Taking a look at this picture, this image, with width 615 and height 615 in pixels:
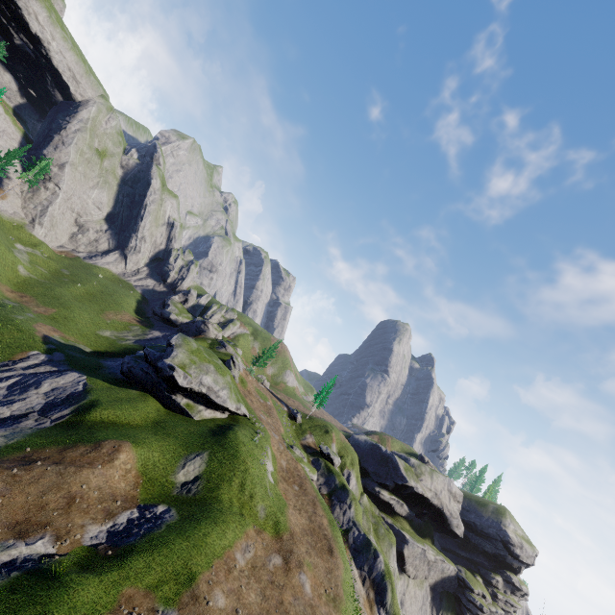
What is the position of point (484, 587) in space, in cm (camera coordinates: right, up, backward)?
(3567, -5636, -6188)

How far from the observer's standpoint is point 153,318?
66750 mm

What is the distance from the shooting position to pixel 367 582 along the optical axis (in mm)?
34594

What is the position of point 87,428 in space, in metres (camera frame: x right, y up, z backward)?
(-18.70, -10.27, -26.19)

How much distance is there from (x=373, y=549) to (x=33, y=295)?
6155cm

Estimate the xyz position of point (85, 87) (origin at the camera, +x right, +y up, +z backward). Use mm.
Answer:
(-54846, 54135, -75812)

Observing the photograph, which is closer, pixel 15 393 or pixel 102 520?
pixel 102 520

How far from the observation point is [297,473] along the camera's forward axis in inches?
1505

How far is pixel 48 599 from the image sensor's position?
13.3 metres

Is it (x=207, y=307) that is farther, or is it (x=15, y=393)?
(x=207, y=307)

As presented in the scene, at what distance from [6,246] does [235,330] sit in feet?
140

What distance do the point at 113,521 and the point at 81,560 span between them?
3.52 metres

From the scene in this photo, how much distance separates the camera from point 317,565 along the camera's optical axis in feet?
84.5

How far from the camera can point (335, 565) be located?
27.3 meters

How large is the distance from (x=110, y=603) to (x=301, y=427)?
44650 millimetres

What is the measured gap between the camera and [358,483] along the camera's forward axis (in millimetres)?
56188

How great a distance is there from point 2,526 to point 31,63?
317 feet

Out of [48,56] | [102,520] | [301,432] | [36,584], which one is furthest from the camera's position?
[48,56]

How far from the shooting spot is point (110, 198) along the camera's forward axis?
78562mm

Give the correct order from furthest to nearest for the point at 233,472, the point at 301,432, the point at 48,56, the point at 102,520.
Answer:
the point at 48,56
the point at 301,432
the point at 233,472
the point at 102,520

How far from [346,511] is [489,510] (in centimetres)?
4609

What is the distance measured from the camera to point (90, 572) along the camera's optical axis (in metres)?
15.5

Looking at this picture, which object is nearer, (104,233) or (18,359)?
(18,359)
